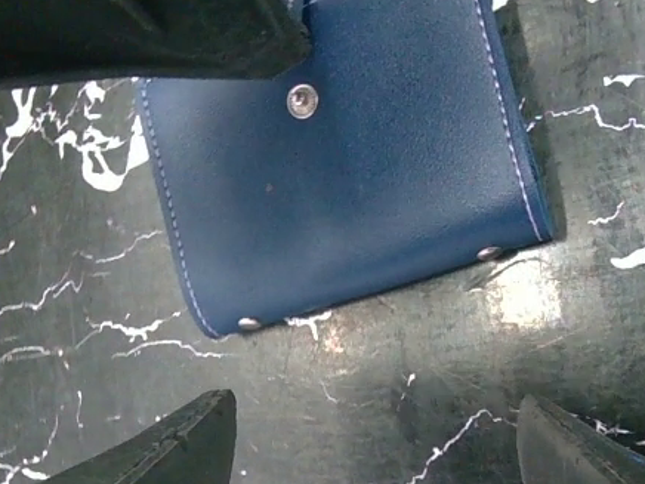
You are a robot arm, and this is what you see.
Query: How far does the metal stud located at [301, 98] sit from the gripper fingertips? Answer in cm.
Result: 8.3 centimetres
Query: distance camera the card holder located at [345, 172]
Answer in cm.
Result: 16.4 centimetres
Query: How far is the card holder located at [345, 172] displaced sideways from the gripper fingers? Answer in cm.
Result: 0.7 centimetres to the left
